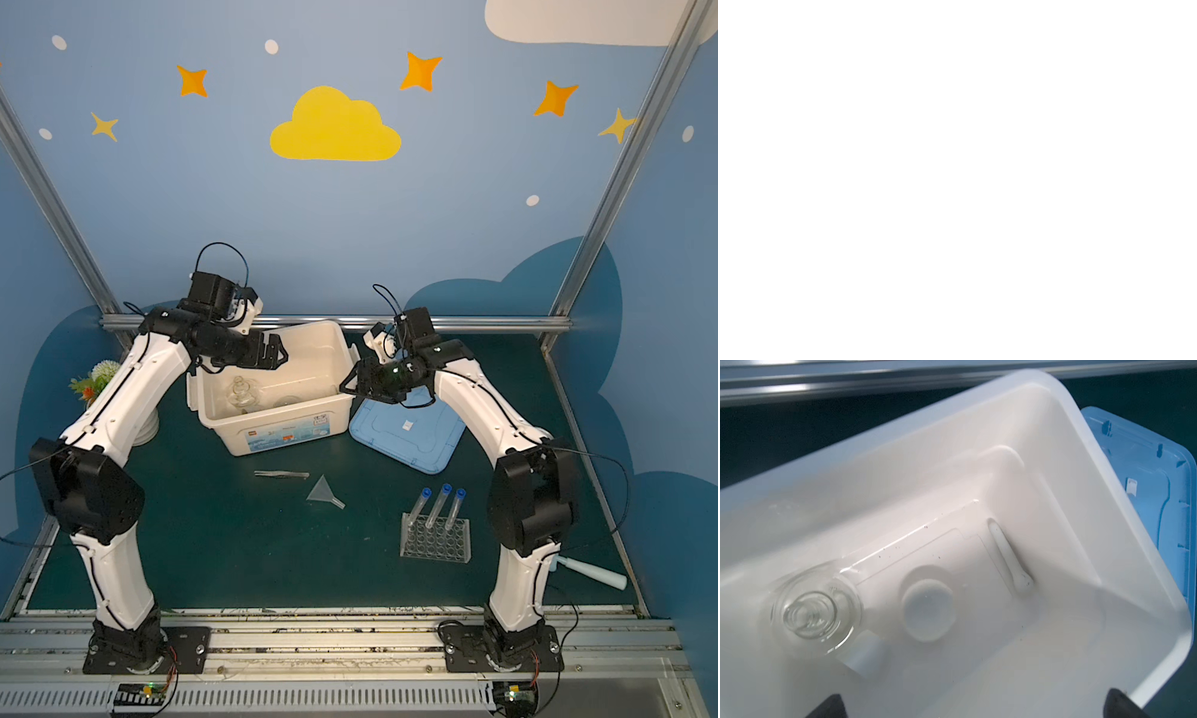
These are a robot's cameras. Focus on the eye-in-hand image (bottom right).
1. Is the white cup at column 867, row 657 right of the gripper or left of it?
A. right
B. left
B
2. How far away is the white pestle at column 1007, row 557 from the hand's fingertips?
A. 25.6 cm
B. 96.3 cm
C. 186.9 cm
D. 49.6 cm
A
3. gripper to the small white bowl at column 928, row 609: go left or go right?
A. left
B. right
A
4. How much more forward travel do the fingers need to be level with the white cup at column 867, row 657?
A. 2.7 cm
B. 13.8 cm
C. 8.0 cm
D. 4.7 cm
B
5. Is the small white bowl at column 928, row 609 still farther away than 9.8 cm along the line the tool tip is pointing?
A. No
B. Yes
B
